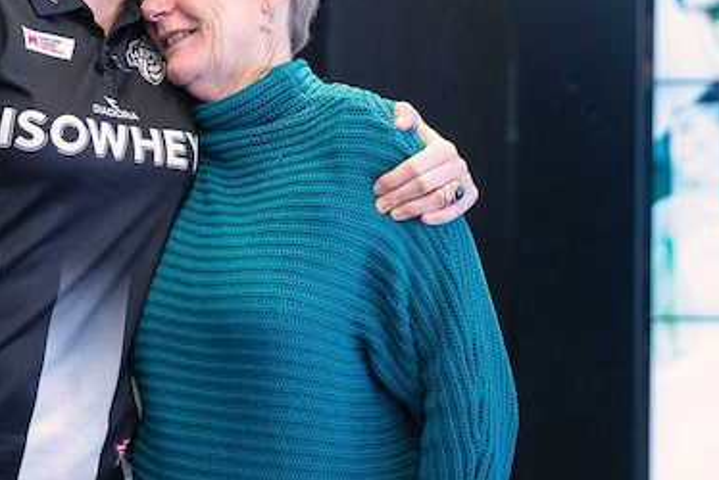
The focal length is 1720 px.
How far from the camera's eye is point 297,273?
174 cm

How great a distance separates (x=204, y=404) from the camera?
179cm

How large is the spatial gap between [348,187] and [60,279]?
0.31 meters

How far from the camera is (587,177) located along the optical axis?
168 inches

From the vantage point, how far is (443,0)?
4.40 metres

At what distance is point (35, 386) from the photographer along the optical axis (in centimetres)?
177

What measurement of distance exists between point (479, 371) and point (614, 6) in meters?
2.66

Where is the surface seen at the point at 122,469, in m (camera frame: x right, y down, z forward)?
(-0.26, 0.25, 1.88)

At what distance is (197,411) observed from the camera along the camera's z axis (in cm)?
180

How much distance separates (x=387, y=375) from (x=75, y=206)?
0.37 metres

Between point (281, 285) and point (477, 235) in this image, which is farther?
point (477, 235)

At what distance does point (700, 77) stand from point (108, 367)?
2.85 m

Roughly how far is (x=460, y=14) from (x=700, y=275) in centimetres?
91

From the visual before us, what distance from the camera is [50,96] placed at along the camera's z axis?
1.75 m

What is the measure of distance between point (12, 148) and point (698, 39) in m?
2.94

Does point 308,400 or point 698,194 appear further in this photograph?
point 698,194

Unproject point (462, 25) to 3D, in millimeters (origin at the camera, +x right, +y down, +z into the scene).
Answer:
(264, -550, 4406)

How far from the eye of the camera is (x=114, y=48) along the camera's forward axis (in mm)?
1845

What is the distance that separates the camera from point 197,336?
1783 mm

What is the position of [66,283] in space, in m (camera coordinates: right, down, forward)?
(-0.30, 0.04, 1.77)
